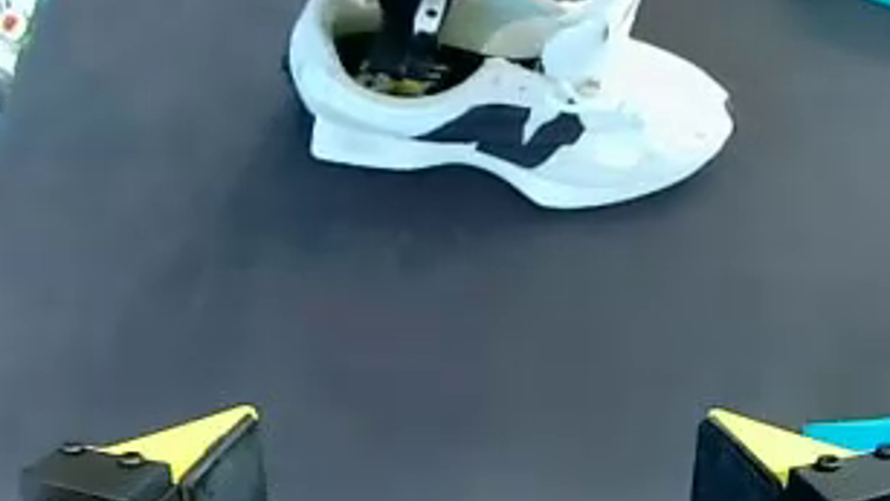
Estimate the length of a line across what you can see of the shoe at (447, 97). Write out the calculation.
True size ~ 23.7 cm
Edges: (314, 119), (681, 60)
Size in pixels = sqrt((681 - 314)**2 + (119 - 60)**2) = 372 px
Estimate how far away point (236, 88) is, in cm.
41.0
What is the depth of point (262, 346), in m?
0.360
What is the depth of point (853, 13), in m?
0.505
